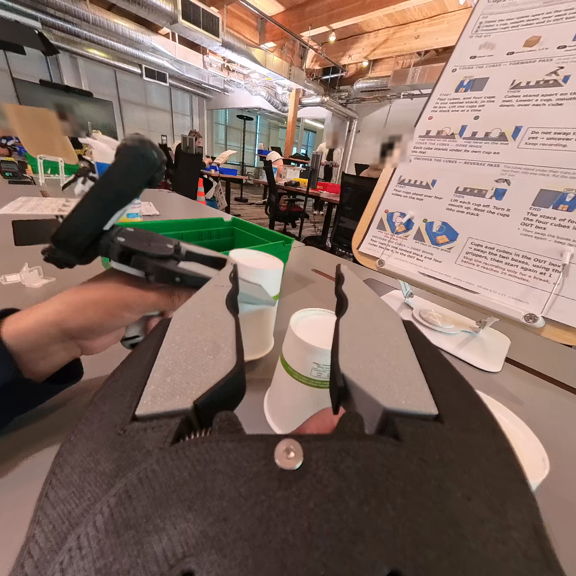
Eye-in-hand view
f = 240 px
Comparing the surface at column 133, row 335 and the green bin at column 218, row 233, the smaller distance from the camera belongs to the surface at column 133, row 335.
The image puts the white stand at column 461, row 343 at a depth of 0.42 m.
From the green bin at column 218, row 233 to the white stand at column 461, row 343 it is 0.55 m.
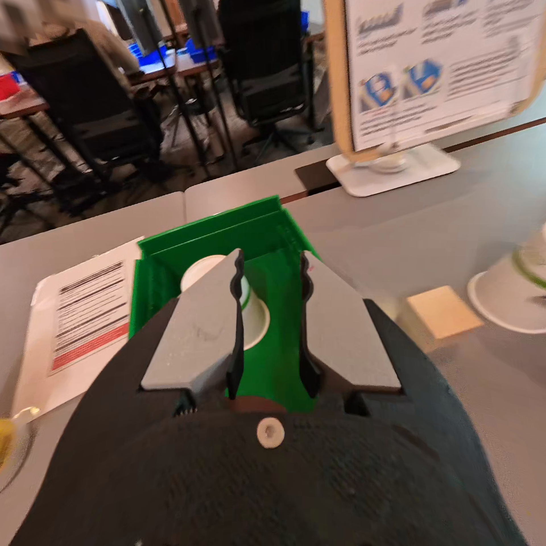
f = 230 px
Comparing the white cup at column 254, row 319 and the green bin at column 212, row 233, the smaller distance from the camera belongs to the white cup.
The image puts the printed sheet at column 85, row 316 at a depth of 0.39 m.
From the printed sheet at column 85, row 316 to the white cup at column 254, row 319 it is 0.31 m.
